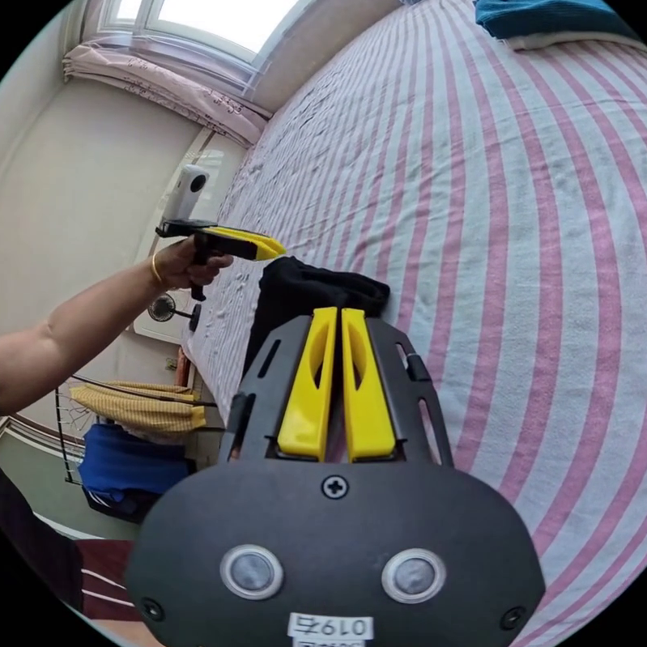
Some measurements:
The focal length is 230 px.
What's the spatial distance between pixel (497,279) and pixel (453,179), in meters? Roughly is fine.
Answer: 0.14 meters
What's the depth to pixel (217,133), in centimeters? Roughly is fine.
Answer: 205 centimeters
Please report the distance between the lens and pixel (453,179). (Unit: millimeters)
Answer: 210 millimeters
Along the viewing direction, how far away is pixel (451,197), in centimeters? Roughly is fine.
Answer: 21 centimeters
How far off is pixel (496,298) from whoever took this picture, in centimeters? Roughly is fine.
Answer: 16 centimeters
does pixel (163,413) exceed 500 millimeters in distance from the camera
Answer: yes
